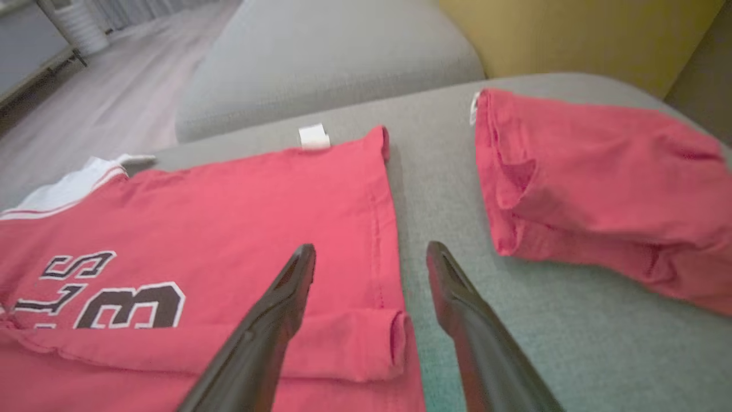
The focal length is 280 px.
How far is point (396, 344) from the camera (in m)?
0.129
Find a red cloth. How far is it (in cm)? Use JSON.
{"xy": [606, 179], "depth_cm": 15.4}
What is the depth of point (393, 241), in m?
0.173
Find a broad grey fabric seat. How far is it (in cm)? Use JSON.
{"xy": [311, 56], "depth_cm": 46.8}
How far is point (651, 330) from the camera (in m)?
0.138
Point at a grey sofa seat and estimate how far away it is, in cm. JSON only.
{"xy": [629, 351], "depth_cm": 13.4}
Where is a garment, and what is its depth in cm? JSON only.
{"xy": [146, 265], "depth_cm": 20.2}
